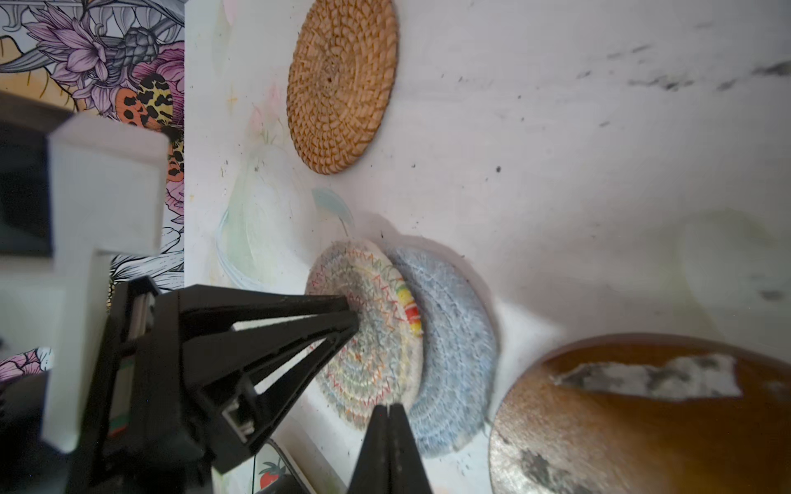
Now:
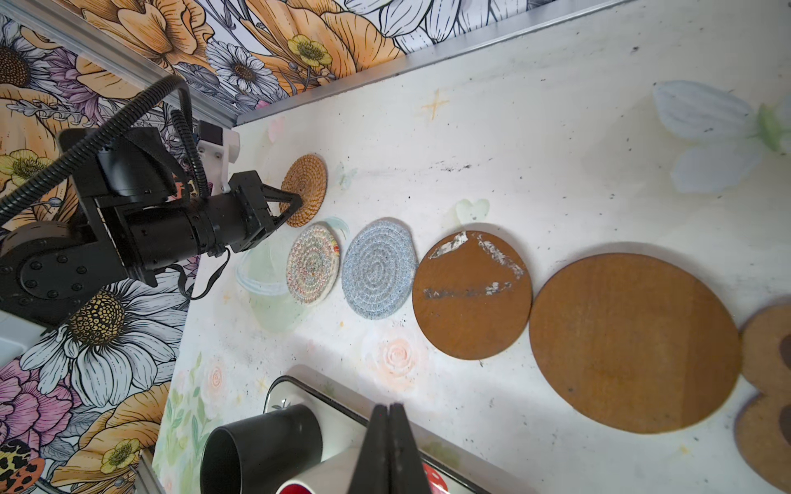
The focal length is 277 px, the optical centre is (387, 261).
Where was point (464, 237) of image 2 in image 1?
[727, 386]
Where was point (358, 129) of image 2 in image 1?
out of view
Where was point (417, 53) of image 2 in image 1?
out of view
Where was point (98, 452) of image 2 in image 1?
hidden
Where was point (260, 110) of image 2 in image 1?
out of view
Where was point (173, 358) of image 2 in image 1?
hidden
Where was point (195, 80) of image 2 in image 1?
out of view
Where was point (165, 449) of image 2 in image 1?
hidden
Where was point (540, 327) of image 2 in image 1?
out of view
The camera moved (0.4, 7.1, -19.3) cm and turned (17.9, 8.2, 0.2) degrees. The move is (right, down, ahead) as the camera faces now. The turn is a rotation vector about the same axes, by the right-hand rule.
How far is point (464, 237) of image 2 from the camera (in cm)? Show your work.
Match in image 1: (727, 386)
Lens distortion: small, but non-square pixels can throw off triangulation
Depth ≈ 26.2 cm
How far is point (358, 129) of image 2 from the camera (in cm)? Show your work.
Match in image 1: out of view, so can't triangulate
Depth ≈ 38.9 cm
